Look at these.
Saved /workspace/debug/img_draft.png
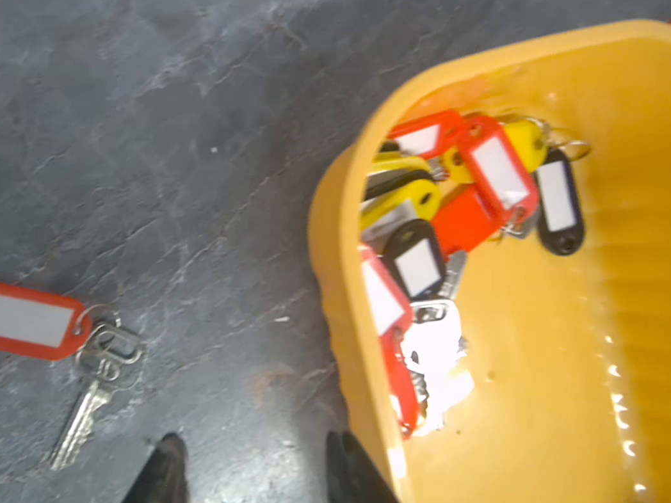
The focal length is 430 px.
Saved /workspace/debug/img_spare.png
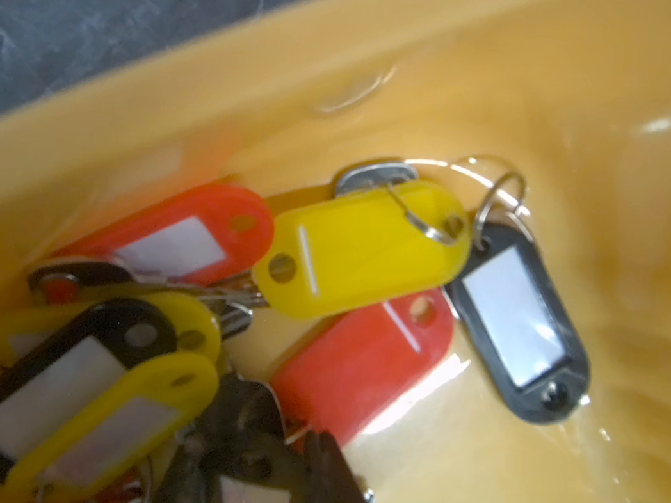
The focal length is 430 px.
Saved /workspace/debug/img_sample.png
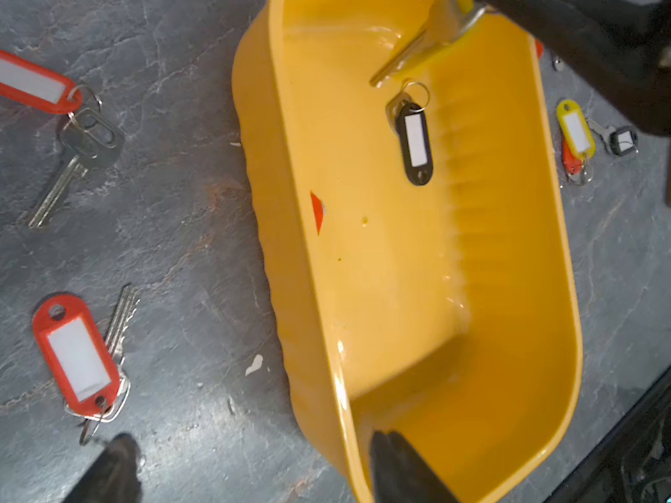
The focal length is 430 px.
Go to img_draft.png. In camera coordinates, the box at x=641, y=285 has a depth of 23 cm.
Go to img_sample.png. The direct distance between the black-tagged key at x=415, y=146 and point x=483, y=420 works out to 16 cm.
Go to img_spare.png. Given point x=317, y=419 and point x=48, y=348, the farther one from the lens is point x=317, y=419.
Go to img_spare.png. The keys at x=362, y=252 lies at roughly 9 cm from the camera.
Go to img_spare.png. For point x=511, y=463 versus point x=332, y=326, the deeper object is point x=511, y=463.
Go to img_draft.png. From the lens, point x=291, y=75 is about 18 cm away.
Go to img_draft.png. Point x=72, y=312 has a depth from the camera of 14 cm.
